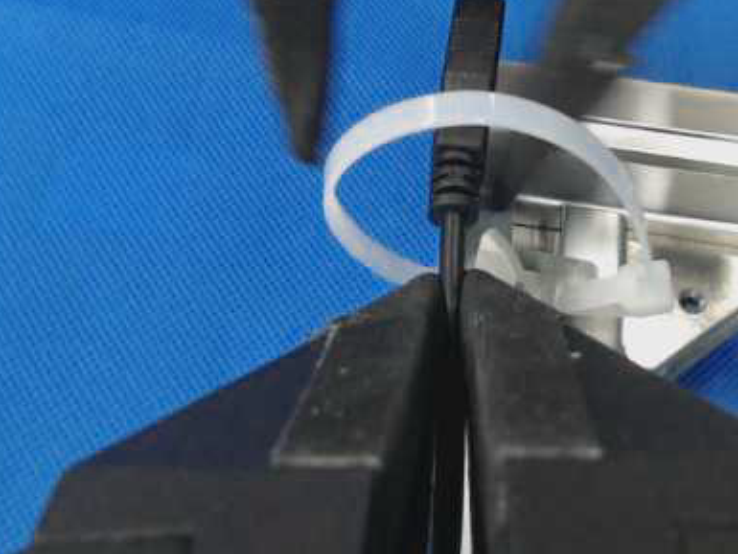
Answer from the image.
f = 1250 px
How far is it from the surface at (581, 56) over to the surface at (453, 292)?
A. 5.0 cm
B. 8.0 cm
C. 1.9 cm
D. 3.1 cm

D

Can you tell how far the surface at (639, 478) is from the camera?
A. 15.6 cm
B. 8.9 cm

B

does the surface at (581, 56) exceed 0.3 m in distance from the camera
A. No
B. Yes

A

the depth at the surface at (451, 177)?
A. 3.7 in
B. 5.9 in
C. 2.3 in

B

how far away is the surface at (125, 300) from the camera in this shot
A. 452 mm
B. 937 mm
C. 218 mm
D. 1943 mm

C

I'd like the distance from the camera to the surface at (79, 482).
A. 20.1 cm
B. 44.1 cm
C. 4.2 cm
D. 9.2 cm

D

